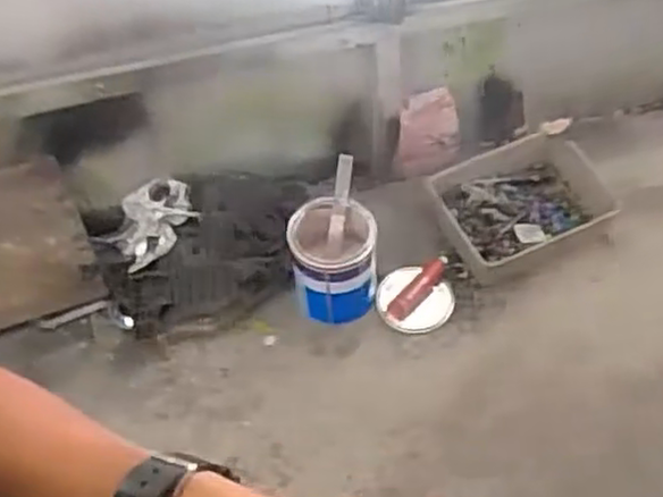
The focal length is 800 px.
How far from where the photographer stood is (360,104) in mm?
1935

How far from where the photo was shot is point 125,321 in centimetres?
183.7

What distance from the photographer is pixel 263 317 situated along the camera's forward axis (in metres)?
1.799

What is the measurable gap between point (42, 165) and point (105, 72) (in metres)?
0.299

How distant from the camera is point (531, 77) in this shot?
2083 mm

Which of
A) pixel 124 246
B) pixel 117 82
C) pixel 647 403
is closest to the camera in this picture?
pixel 647 403

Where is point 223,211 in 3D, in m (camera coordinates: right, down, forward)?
(-0.238, -0.081, 1.823)

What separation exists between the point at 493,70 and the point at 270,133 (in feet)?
1.965

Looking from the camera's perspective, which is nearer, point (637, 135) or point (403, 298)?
point (403, 298)

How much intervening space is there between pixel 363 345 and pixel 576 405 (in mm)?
484

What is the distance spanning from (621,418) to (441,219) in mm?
631

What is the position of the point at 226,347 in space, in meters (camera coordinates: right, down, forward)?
(-0.230, 0.221, 1.798)

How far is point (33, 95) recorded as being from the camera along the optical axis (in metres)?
1.703

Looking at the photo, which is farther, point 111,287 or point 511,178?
point 511,178

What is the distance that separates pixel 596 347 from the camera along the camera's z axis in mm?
1728

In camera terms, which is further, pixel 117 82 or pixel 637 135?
pixel 637 135

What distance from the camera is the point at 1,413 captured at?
37.7cm

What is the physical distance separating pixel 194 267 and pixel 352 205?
0.370 m

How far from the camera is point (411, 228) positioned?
1.985 metres

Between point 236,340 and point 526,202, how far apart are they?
0.775 m

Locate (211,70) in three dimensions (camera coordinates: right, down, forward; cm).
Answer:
(-26.4, -39.7, 185.4)

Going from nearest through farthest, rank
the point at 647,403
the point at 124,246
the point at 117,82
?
the point at 647,403 → the point at 117,82 → the point at 124,246

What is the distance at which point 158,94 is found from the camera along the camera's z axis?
184.9 cm
